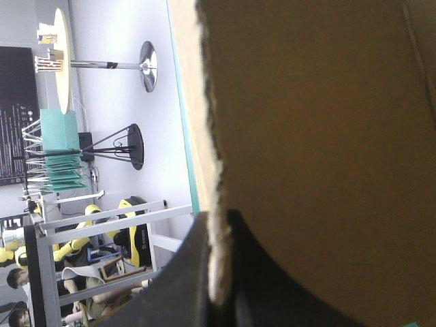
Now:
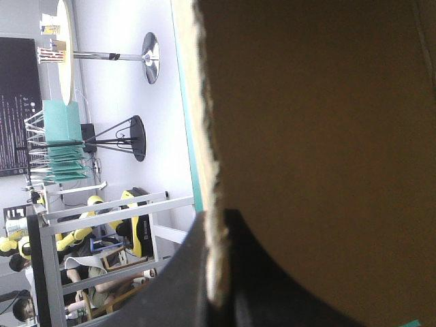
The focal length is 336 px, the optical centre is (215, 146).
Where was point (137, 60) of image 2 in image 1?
[134, 69]
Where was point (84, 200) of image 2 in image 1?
[82, 209]
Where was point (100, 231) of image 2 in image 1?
[98, 241]
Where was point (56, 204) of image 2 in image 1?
[54, 214]
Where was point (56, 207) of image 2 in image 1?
[53, 216]
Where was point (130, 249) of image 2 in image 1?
[128, 259]
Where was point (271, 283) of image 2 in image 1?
on the gripper
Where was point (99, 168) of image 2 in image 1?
[97, 177]
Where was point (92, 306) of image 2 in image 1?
[89, 317]
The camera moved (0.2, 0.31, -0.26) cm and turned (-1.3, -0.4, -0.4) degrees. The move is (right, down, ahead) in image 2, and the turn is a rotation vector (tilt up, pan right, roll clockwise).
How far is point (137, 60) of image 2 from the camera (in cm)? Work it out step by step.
In image 1: (134, 69)
Lens distortion: small
Corrected for the turn = (134, 69) rotated by (1.3, 0.4, 0.4) degrees = (137, 61)
Parallax in y = 61 − 60 = 1 px, too small to triangulate
Depth ≈ 348.9 cm
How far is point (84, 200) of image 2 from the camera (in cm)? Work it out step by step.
In image 1: (82, 209)
Lens distortion: small
Corrected for the turn = (82, 209) rotated by (1.3, 0.4, 0.4) degrees = (85, 200)
Parallax in x = 85 − 84 = 1 px, too small to triangulate
Depth ≈ 482.9 cm
